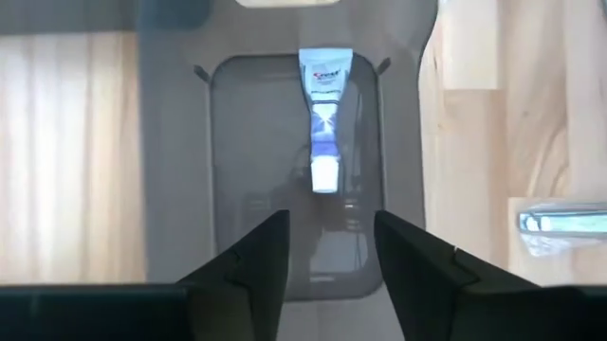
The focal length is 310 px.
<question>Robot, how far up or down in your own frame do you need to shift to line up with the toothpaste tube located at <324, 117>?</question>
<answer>It's 2 centimeters up.</answer>
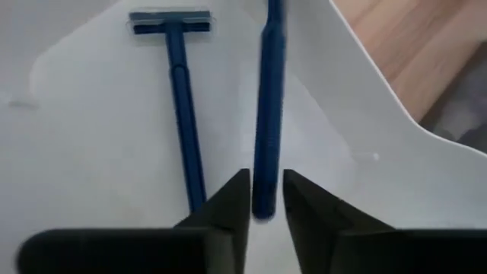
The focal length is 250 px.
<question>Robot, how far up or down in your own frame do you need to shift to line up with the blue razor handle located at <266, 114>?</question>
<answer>It's 3 centimeters up.</answer>
